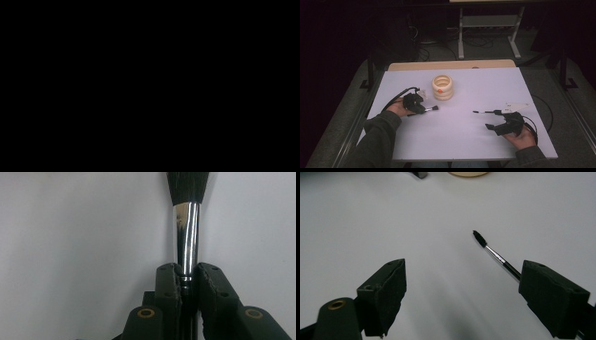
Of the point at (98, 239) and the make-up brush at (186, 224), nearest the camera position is the make-up brush at (186, 224).
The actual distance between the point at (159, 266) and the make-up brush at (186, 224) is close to 0.03 m.
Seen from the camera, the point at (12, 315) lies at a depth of 0.12 m.
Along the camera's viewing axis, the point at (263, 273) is 0.11 m out.
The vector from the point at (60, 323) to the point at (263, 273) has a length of 0.12 m.
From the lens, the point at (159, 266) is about 0.12 m away.
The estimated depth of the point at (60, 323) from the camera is 0.12 m.
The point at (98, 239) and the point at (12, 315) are 0.06 m apart.
